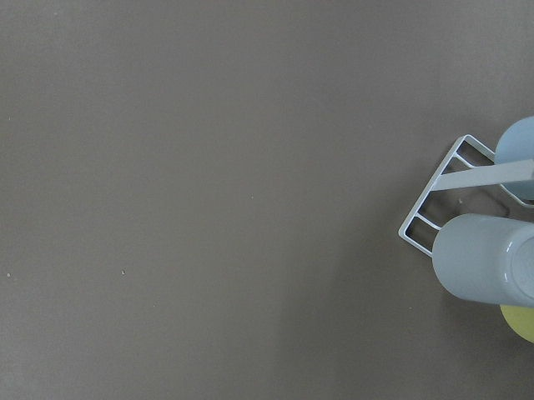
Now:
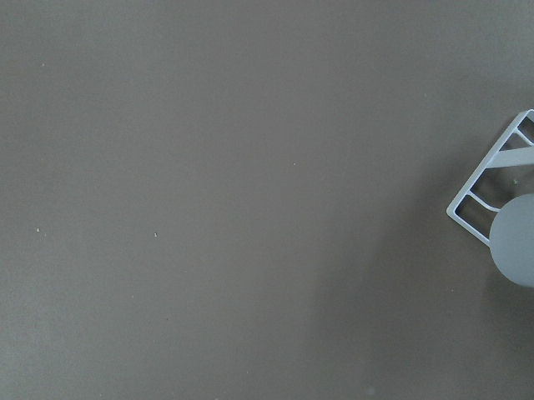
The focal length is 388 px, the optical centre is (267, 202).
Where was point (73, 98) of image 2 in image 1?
[39, 148]
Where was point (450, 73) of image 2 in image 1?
[392, 106]
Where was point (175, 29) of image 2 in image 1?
[134, 79]
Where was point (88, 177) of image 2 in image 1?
[56, 221]
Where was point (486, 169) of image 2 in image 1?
[430, 192]
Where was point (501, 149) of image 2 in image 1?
[442, 173]
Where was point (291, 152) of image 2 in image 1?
[249, 186]
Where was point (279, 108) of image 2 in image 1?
[236, 146]
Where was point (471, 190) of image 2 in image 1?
[419, 212]
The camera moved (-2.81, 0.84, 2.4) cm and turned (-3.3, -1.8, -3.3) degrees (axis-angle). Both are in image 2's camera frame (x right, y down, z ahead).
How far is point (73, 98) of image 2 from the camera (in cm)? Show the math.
Same point in image 1: (39, 148)
Lens distortion: small
Without the rotation = (39, 148) rotated by (3.3, 1.8, 3.3) degrees = (57, 114)
Parallax in x = 57 - 73 = -16 px
Pixels from centre = 57 - 267 = -210 px
Depth = (focal length × move right - pixels from centre × move ahead) / parallax = (388 × (-2.81) - (-210) × 2.4) / (-16) = (-1090.28 - (-504)) / (-16) = -586.28 / (-16) = 36.6 cm
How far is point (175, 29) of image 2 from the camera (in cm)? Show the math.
Same point in image 1: (134, 79)
Lens distortion: small
Without the rotation = (134, 79) rotated by (3.3, 1.8, 3.3) degrees = (153, 48)
Parallax in x = 153 - 175 = -22 px
Pixels from centre = 153 - 267 = -114 px
Depth = (focal length × move right - pixels from centre × move ahead) / parallax = (388 × (-2.81) - (-114) × 2.4) / (-22) = (-1090.28 - (-273.6)) / (-22) = -816.68 / (-22) = 37.1 cm
